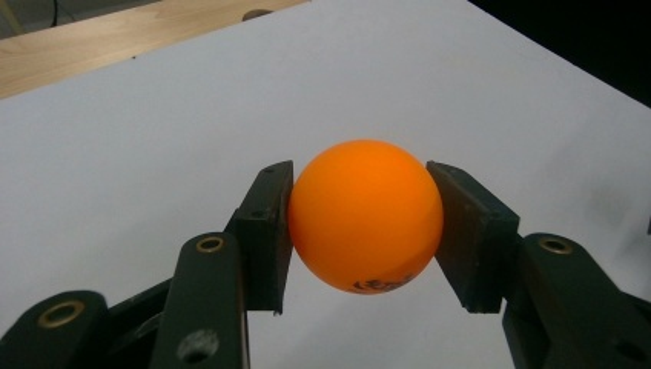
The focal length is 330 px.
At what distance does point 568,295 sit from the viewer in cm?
5.7

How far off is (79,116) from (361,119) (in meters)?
0.212

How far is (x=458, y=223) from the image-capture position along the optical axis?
0.085 metres

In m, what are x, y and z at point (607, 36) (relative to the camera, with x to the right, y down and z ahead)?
(0.387, -0.204, 0.454)

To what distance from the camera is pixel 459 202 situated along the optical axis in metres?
0.084

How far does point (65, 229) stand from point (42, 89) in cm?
12.5

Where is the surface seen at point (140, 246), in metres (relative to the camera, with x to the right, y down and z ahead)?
(-0.107, 0.036, 0.192)

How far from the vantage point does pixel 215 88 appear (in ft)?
0.896

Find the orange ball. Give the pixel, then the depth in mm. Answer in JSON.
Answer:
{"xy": [366, 214], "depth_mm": 79}

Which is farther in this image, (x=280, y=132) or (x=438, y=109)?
(x=438, y=109)

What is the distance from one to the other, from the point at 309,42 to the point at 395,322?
10.50 inches

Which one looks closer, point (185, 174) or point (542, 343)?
point (542, 343)

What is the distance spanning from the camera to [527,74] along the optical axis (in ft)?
1.186

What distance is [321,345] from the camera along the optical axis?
0.588 feet

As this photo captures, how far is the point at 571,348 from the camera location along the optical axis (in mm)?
51

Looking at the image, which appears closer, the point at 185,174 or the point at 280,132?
the point at 185,174

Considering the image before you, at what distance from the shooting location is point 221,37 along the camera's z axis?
312 millimetres

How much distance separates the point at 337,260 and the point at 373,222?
0.013 m
